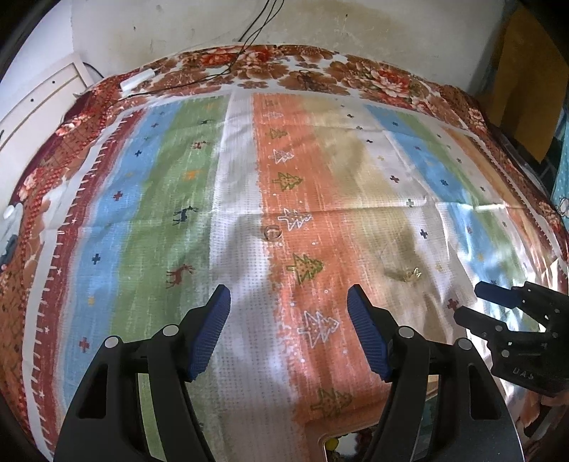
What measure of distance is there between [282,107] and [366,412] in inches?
22.19

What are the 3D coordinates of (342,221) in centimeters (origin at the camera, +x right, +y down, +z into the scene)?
(7.1, -1.7, 28.2)

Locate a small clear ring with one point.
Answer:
[272, 232]

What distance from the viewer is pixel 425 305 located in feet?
0.737

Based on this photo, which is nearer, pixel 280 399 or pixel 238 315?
pixel 280 399

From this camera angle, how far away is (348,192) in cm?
31.3

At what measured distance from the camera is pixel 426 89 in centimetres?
66.4

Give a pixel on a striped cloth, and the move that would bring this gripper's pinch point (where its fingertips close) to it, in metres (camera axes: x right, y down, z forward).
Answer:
(319,185), offset (0.046, -0.107, 0.184)

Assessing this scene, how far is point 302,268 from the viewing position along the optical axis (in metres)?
0.241

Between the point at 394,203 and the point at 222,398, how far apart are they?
33.8cm

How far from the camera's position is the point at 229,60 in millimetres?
591

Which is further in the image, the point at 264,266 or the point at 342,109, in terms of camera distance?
the point at 342,109

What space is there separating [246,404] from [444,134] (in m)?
0.860

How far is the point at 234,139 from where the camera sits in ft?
1.184

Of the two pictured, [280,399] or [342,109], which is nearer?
[280,399]

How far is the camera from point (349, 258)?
0.254 metres

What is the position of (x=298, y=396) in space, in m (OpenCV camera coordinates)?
(0.009, 0.150, 0.163)

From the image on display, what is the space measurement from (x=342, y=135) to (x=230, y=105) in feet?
0.882

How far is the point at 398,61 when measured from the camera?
2.250 feet
